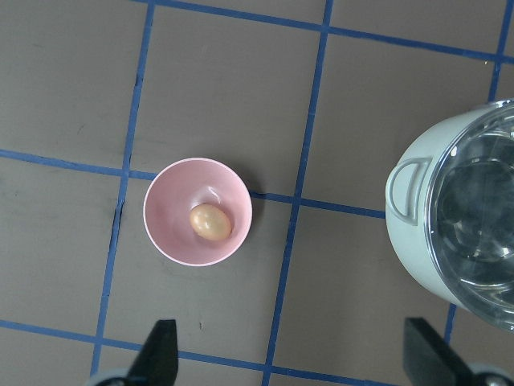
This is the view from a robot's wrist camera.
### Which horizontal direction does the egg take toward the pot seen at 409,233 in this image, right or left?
right

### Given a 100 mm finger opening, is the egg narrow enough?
yep

